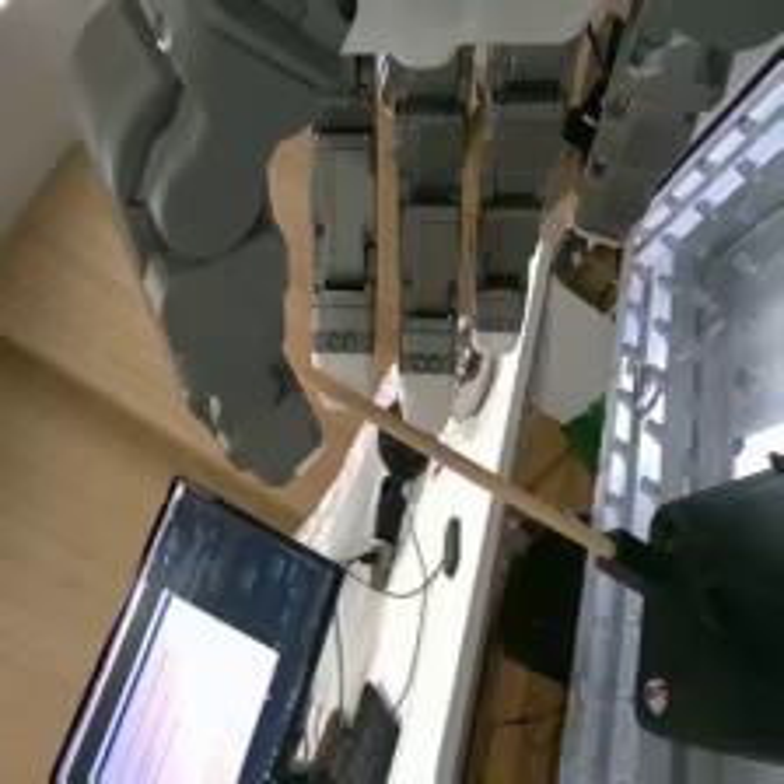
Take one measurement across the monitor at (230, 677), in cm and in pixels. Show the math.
Physical span ~ 31.6 cm
Edge pixels: (116, 629), (303, 708)
Apparent span = sqrt((303 - 116)**2 + (708 - 629)**2) = 203 px
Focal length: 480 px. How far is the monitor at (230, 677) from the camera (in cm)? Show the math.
Depth = focal length * physical span / apparent span = 480 * 31.6 / 203 = 74.7 cm
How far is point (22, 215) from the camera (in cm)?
244.9
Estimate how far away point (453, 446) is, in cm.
76.9
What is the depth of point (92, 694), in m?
0.739
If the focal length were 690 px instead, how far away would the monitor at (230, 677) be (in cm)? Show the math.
Depth = focal length * physical span / apparent span = 690 * 31.6 / 203 = 107.4 cm
